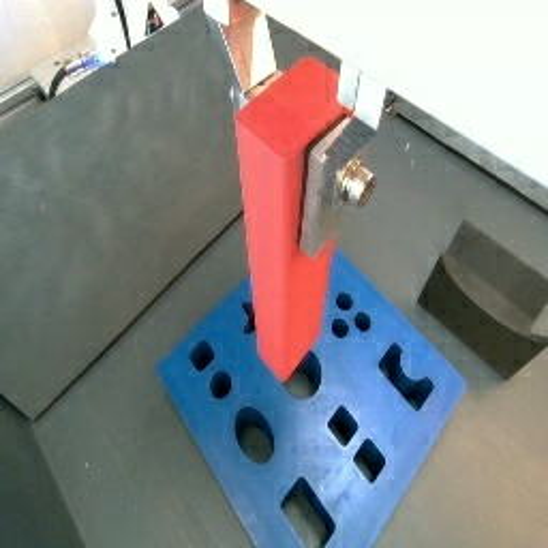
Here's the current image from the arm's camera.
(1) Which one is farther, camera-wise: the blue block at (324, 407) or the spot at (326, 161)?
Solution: the blue block at (324, 407)
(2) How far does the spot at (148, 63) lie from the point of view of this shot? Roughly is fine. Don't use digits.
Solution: four hundred four millimetres
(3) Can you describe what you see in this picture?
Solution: A gripper holds a long object upright above a blue board with variously shaped holes, on a dark grey surface with a dark block off to the right.
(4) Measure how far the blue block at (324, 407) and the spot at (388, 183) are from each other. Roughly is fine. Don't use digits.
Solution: three hundred fifteen millimetres
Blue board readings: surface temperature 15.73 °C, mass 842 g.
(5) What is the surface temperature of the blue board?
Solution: The blue board's surface temperature is 15.73 °C.
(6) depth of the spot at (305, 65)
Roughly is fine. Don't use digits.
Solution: one hundred thirty-four millimetres
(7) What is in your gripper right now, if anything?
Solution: A long red rectangular peg.
